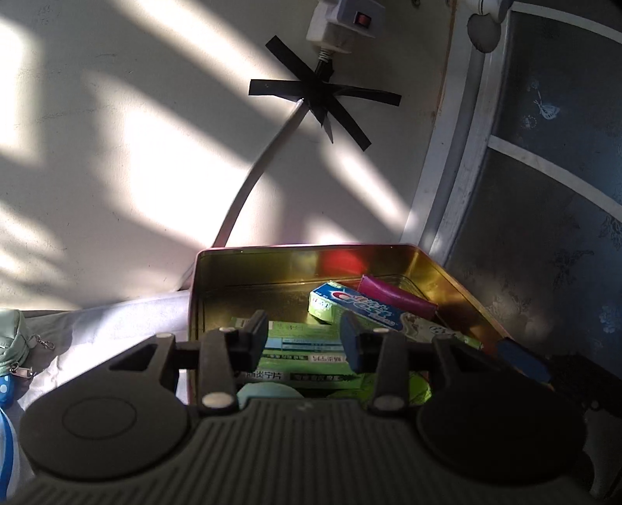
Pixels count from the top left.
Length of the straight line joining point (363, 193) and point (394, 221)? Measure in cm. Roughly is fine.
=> It comes to 12 cm.
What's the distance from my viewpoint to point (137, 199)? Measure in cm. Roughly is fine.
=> 27 cm, roughly.
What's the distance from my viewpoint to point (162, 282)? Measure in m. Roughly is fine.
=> Its depth is about 0.34 m.
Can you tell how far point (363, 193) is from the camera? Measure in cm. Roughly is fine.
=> 44 cm.
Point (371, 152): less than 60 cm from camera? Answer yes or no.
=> Yes
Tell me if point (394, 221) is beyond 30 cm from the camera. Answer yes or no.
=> Yes
